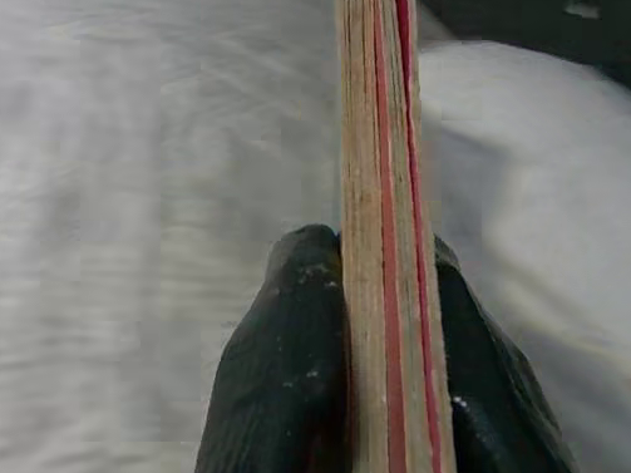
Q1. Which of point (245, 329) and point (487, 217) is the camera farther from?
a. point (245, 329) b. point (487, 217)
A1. b

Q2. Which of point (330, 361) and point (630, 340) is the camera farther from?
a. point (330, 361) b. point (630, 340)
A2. b

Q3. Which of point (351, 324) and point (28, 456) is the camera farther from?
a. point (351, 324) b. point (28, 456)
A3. b

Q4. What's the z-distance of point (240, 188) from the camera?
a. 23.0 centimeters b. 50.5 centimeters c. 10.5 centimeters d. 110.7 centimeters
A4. b

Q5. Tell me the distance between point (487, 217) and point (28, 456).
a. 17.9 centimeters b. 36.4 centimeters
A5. b

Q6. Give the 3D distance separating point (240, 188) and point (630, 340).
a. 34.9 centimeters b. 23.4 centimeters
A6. a

